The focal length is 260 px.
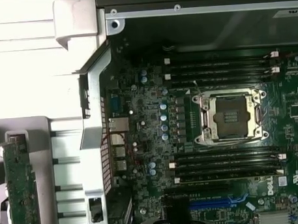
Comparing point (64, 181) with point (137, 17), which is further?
point (64, 181)

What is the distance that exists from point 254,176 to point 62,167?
0.268m

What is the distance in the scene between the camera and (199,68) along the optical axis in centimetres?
35.1

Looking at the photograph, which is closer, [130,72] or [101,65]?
[101,65]

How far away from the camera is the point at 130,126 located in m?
0.351

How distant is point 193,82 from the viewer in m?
0.351

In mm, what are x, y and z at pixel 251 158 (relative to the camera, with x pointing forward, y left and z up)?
(343, -142, -64)

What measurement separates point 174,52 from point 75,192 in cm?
24.2

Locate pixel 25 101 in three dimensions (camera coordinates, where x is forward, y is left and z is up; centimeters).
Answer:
(37.8, 17.8, 1.5)

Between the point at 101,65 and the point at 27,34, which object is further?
the point at 27,34

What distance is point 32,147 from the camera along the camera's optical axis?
33.8 cm

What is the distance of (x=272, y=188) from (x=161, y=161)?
0.160 m

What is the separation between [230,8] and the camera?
207mm

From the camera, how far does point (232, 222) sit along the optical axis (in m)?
0.343

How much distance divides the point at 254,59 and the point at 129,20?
21.0 cm

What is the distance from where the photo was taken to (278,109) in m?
0.348

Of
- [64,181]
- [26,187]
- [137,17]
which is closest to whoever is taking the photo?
[137,17]

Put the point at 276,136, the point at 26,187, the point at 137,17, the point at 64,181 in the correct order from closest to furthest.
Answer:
the point at 137,17 < the point at 26,187 < the point at 276,136 < the point at 64,181

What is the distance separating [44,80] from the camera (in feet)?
1.239

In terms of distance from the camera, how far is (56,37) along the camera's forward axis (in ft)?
0.700

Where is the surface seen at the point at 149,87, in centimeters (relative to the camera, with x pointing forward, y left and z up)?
(35.4, 0.0, 3.2)

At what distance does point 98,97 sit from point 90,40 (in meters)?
0.045

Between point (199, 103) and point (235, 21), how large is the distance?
12.7cm
